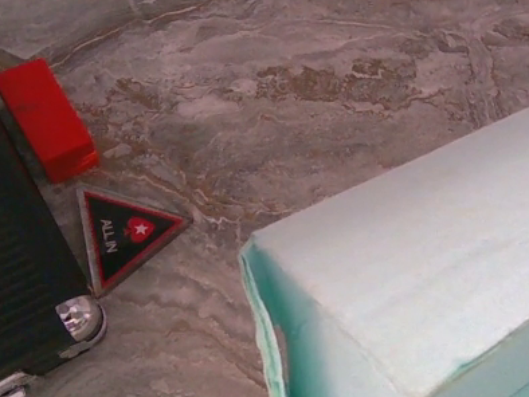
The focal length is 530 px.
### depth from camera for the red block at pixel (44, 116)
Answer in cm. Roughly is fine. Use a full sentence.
The distance from the camera to the red block at pixel (44, 116) is 29cm.

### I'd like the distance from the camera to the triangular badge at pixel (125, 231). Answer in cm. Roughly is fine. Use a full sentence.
Measured from the camera, the triangular badge at pixel (125, 231) is 30cm away.

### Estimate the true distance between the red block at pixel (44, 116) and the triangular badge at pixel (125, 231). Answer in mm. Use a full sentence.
The distance from the red block at pixel (44, 116) to the triangular badge at pixel (125, 231) is 76mm.

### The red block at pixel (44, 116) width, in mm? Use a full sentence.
The red block at pixel (44, 116) is roughly 28mm across.

